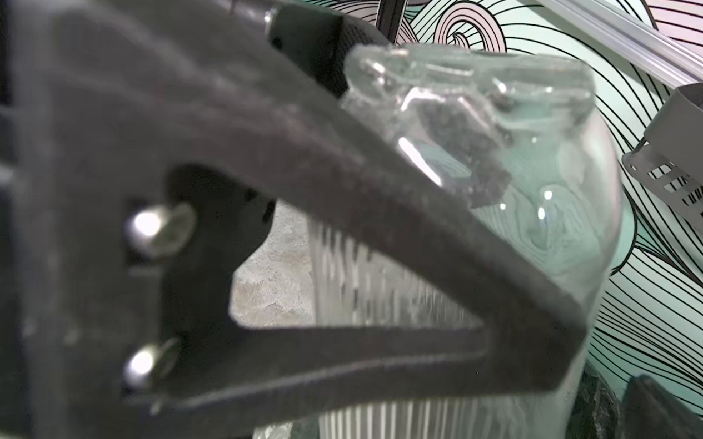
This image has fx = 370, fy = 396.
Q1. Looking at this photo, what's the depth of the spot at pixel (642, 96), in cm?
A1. 32.9 cm.

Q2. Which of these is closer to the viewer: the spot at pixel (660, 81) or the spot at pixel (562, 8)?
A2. The spot at pixel (660, 81).

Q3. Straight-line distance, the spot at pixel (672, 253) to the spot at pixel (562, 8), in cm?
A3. 28.2 cm.

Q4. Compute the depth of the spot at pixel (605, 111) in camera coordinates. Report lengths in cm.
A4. 36.9 cm.

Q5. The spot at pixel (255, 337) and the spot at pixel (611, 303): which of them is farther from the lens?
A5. The spot at pixel (611, 303).

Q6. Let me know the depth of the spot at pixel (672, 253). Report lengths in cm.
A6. 34.7 cm.

